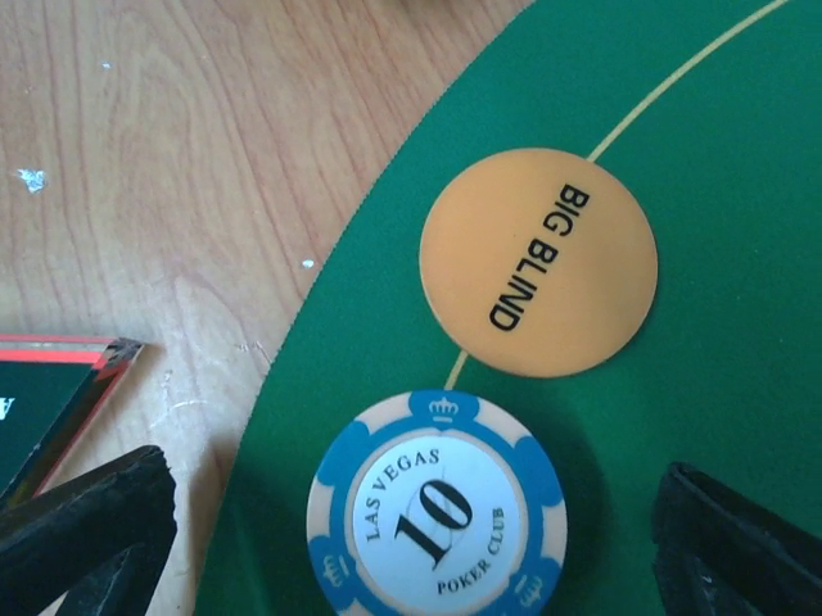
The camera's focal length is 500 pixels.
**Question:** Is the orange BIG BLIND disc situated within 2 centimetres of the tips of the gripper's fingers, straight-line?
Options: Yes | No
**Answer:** No

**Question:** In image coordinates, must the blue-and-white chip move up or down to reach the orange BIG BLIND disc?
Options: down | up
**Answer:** up

